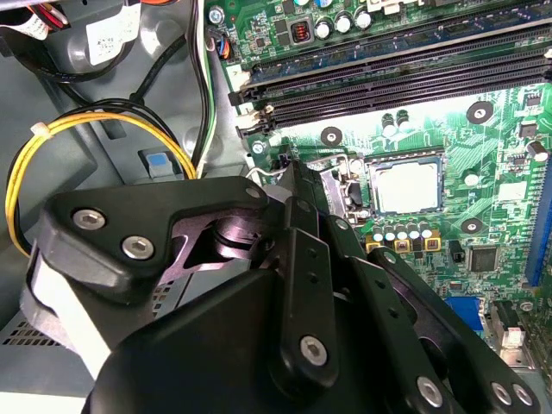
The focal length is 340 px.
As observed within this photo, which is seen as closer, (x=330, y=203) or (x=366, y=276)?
(x=366, y=276)

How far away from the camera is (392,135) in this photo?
187 millimetres

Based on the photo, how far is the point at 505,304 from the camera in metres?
0.24

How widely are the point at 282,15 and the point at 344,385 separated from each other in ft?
0.51

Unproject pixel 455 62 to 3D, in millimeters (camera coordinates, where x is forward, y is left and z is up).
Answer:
(158, -84, 67)

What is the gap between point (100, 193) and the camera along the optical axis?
80 millimetres

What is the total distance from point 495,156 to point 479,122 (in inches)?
0.92

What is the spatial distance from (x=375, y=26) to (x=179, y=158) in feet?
0.38

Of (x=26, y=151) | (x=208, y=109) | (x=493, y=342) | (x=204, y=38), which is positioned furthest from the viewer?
(x=493, y=342)

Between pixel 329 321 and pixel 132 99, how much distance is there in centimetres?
19.0

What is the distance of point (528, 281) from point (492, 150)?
10.3 cm

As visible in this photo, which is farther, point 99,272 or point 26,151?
point 26,151

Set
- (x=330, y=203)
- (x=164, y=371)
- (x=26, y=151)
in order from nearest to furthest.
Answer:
(x=164, y=371) < (x=26, y=151) < (x=330, y=203)

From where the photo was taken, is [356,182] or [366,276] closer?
[366,276]

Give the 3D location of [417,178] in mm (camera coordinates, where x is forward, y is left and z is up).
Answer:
(191, -80, 15)

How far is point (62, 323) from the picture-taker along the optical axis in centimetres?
7.9

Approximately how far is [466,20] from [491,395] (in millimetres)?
139

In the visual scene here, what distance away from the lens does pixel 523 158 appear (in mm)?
180

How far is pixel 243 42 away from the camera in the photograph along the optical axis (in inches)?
6.74

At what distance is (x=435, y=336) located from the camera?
0.10 meters

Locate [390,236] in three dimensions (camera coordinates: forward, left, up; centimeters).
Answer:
(21.8, -7.3, -2.0)

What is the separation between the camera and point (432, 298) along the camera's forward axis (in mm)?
108

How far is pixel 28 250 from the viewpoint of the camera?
0.17 m
